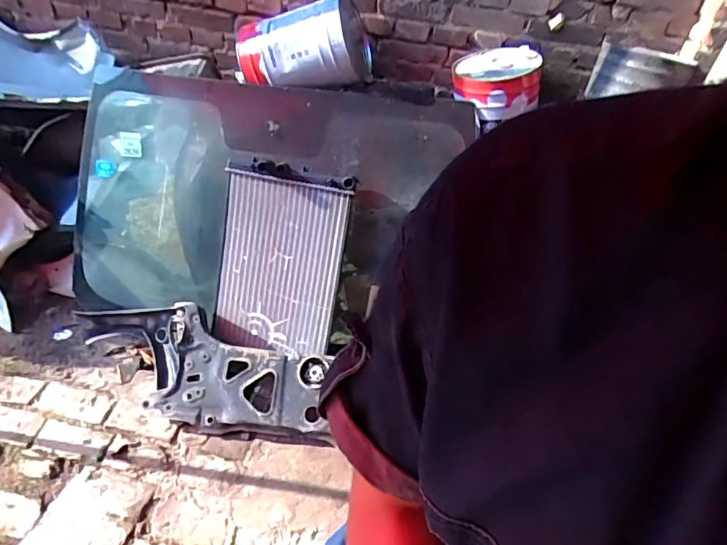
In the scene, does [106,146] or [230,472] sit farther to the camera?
[106,146]

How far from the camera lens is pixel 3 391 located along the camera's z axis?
1.640m

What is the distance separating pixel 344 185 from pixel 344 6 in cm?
49.5

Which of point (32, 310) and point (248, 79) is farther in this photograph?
point (32, 310)

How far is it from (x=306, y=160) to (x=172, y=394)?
32.45 inches

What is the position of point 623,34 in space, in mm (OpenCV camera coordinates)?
(781, -715, 1567)

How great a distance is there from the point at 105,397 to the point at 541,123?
177.0 centimetres

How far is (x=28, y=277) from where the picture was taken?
1895 millimetres

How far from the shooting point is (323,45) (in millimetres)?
1477

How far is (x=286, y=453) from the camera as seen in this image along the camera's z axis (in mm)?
1582

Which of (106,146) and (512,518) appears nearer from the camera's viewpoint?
(512,518)

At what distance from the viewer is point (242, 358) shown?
5.251ft

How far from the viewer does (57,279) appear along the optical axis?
192.6 cm

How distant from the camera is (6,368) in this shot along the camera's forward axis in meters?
1.707

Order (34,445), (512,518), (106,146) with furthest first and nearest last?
(106,146)
(34,445)
(512,518)

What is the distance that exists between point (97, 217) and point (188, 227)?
1.148 feet

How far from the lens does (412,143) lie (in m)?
1.593

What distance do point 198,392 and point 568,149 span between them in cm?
155.9

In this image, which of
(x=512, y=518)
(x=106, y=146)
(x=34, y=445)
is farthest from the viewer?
(x=106, y=146)

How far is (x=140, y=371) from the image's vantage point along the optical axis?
1743 mm

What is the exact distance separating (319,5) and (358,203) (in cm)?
54.9

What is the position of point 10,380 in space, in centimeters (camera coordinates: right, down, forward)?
(-113.2, 34.7, 167.2)

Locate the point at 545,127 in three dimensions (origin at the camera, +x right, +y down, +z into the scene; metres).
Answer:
(0.073, -0.058, 0.209)
